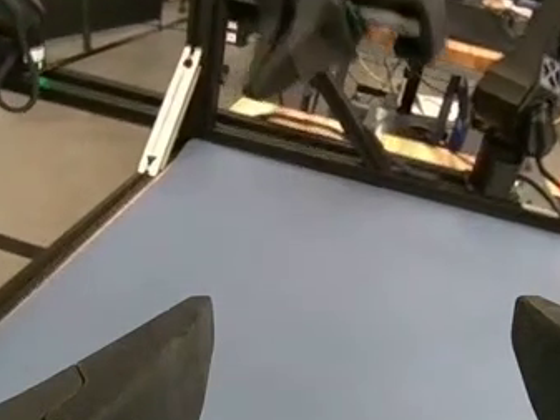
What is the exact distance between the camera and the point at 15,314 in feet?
1.220

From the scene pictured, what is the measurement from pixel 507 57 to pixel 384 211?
210 mm

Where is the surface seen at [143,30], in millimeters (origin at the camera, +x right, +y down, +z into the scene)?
(-990, -1314, 4129)

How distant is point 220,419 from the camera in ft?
1.056

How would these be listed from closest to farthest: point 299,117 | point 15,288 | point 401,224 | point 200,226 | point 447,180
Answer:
point 15,288
point 200,226
point 401,224
point 447,180
point 299,117

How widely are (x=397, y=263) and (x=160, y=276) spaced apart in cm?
21.5

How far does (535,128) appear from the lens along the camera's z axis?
0.559 metres

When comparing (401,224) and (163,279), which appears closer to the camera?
(163,279)

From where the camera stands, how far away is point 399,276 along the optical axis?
0.481 metres

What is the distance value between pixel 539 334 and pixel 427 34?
0.269 metres

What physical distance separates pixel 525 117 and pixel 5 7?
57.4cm

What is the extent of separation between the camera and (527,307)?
3.96 inches

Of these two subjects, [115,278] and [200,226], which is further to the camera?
[200,226]

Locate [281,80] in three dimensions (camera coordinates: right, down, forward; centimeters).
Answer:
(0.2, -8.4, 35.8)

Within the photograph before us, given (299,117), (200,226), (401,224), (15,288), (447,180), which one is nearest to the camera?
(15,288)

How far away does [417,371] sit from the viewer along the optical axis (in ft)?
1.245

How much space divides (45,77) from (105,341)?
46.9 centimetres

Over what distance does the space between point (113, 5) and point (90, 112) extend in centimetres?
348.6

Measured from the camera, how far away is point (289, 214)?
547mm

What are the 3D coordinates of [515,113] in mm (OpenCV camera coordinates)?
(246, -101, 550)

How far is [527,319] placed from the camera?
10.0cm

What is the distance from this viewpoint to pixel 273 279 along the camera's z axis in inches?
17.61

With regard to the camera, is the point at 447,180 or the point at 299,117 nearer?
the point at 447,180
